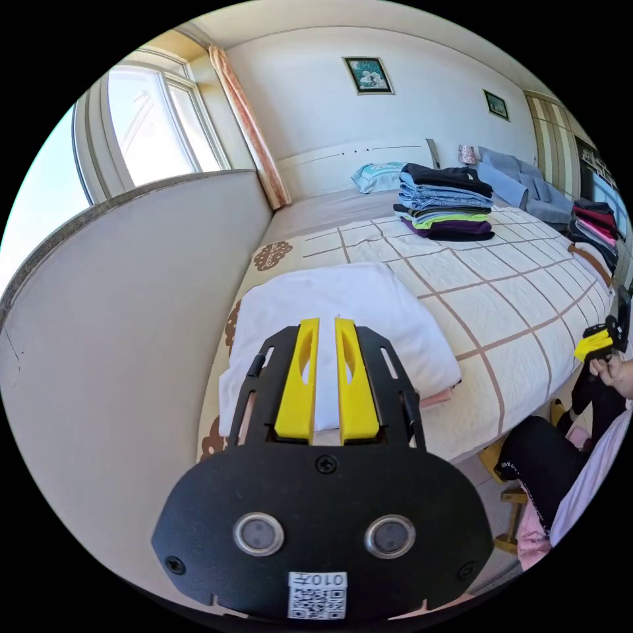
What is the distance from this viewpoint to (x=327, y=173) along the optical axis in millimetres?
1570

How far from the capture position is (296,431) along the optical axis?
6.1 centimetres

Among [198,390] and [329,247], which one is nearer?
[198,390]

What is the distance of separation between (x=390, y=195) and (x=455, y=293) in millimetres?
1240

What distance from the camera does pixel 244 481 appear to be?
4.0 cm

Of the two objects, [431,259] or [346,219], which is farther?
[346,219]

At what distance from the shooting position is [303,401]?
0.07 metres

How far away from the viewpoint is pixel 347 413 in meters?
0.07

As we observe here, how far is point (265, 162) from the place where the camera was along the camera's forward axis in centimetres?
119.6

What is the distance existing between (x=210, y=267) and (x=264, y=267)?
9.97 inches

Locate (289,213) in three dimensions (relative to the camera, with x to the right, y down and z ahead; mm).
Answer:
(-241, -899, 1368)

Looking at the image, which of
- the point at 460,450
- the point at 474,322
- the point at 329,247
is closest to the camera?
the point at 460,450

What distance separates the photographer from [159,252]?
35.2 centimetres

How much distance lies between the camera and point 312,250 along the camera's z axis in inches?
30.19

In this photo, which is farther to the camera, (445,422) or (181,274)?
(181,274)

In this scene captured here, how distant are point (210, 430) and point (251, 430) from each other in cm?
39.0

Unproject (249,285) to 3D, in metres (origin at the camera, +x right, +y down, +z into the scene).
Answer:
(-0.278, -0.150, 0.702)

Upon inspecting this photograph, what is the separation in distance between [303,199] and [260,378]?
6.768 feet

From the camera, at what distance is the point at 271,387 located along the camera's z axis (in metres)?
0.08

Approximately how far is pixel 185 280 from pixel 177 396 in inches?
12.55

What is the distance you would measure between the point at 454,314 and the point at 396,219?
67.1 cm

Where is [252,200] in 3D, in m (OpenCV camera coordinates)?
(-0.481, -0.886, 1.124)

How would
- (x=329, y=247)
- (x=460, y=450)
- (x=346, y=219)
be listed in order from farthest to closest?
(x=346, y=219) > (x=329, y=247) > (x=460, y=450)
